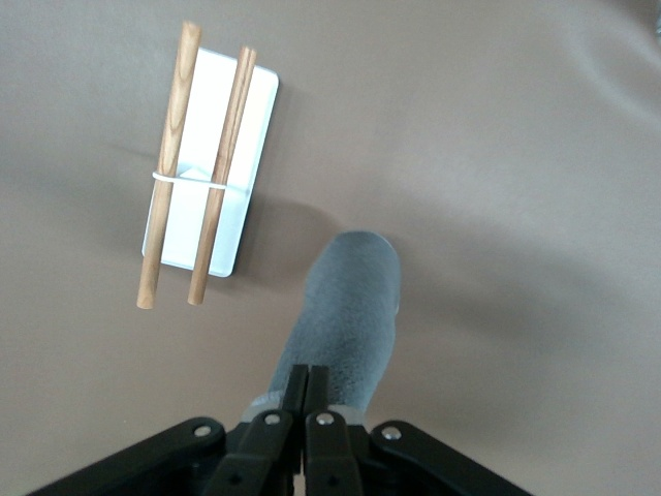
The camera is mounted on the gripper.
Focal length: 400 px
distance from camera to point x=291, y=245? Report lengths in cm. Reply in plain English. The image puts point x=291, y=245 at a depth of 49.1 cm.
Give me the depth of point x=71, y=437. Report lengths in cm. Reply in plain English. In camera coordinates, point x=71, y=437 has a depth of 52.6 cm.
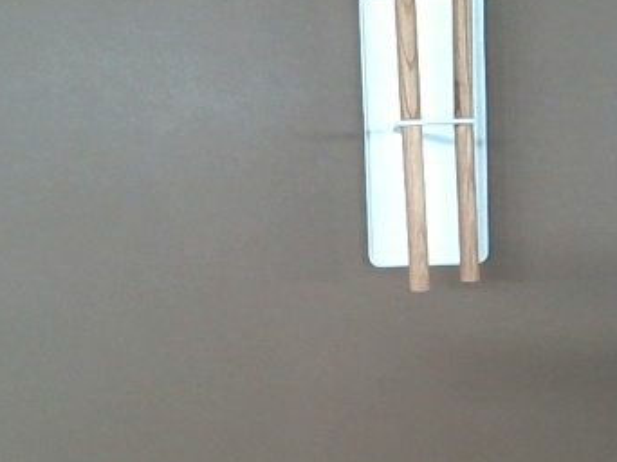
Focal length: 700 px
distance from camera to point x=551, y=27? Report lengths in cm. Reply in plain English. The image puts point x=551, y=27 at a depth of 59.2 cm.
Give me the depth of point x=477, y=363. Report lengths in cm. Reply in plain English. In camera coordinates, point x=477, y=363 has a depth of 62.8 cm.
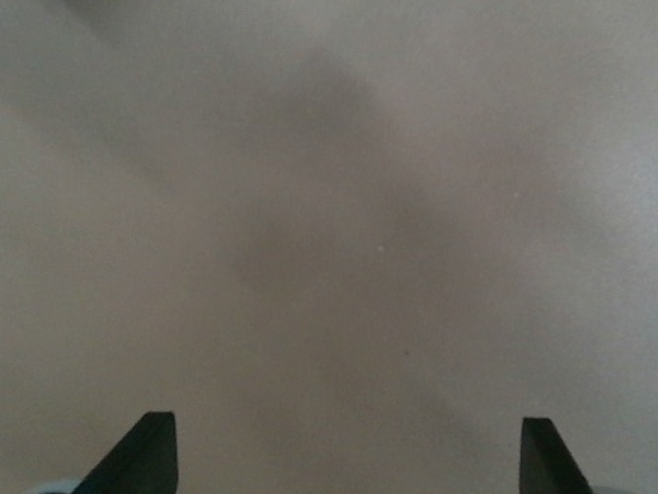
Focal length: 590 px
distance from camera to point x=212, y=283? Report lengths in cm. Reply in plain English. The image puts point x=212, y=283 at a depth of 32.4 cm.
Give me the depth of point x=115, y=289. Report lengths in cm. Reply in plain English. In camera coordinates, point x=115, y=289 has a depth of 33.6 cm.
